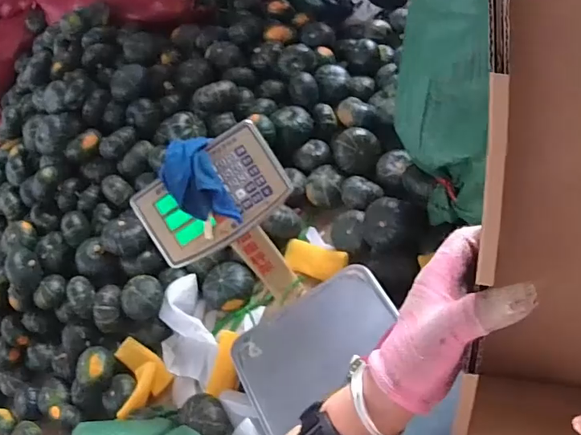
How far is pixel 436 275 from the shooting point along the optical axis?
308 mm

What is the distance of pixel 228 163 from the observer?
0.76 metres

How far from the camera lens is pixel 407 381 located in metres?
0.29

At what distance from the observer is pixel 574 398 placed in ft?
0.99

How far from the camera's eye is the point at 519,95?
11.08 inches

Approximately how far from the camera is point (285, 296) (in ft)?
3.16

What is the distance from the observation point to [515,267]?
31.5 cm

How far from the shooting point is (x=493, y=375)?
13.11 inches

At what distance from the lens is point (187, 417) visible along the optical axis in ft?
2.80
